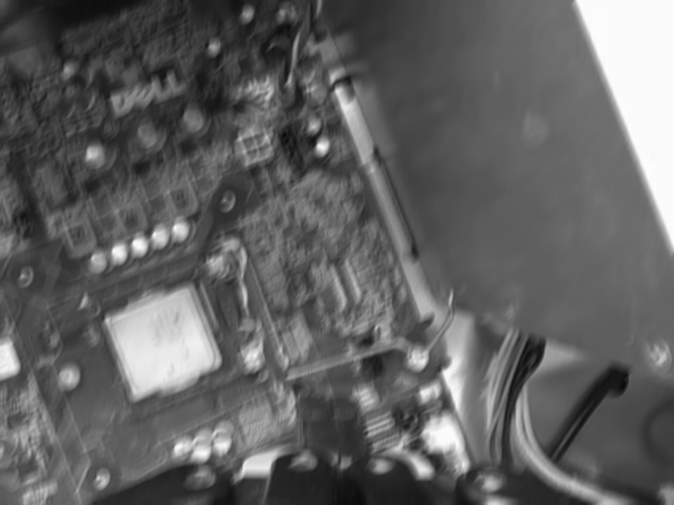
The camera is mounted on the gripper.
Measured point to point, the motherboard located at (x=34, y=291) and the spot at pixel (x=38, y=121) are 2.4 inches apart.
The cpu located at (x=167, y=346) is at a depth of 8.4 inches.
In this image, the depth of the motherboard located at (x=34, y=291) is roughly 8.5 inches.
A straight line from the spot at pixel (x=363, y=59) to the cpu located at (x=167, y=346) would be 4.6 inches long.
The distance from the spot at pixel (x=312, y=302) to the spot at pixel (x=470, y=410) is 2.9 inches.
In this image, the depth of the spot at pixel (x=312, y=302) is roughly 9.0 inches.
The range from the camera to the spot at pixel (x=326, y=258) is 9.0 inches.
